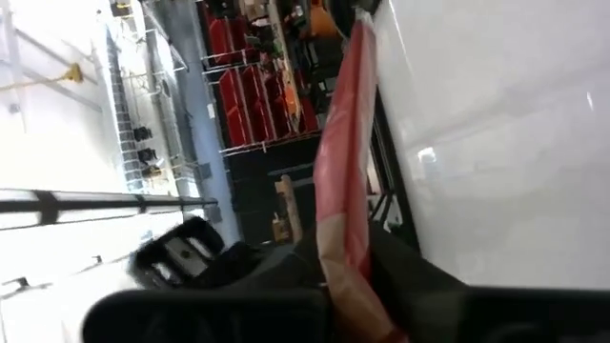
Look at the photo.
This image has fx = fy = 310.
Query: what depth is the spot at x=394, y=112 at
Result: Depth: 0.49 m.
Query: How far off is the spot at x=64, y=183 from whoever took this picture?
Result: 2.87 m, roughly.
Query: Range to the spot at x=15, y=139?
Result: About 2.50 m.
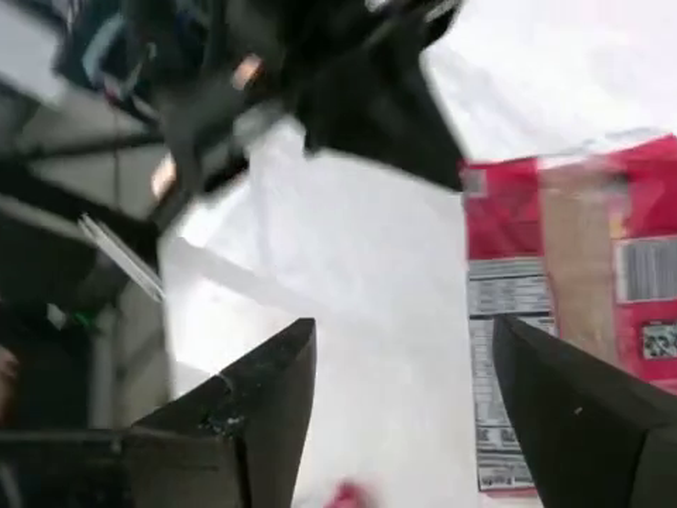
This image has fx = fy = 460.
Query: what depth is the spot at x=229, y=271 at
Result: Depth: 0.54 m.
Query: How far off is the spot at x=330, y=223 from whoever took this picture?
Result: 0.45 m, roughly.
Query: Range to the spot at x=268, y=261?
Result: About 0.49 m.
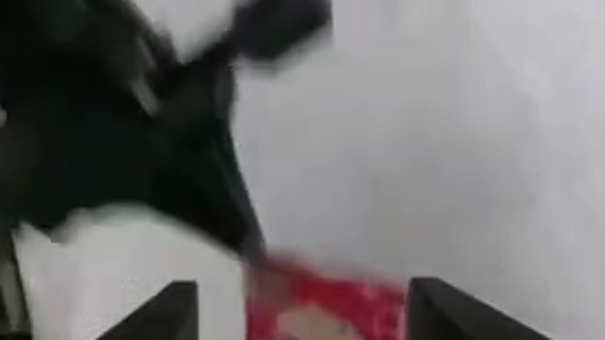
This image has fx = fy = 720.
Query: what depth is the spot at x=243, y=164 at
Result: Depth: 0.45 m.
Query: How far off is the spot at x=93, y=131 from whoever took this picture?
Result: 0.26 m, roughly.
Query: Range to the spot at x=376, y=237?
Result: About 0.39 m.
